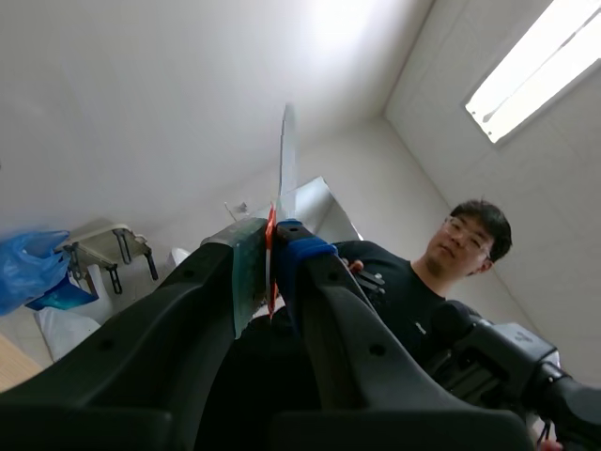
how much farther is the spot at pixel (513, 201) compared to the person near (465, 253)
1.08 m

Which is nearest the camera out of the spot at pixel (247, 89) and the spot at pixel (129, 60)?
the spot at pixel (129, 60)

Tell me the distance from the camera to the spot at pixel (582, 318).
1.94 m

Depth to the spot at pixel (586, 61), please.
1.27 m

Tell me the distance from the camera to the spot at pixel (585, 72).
1.29 m

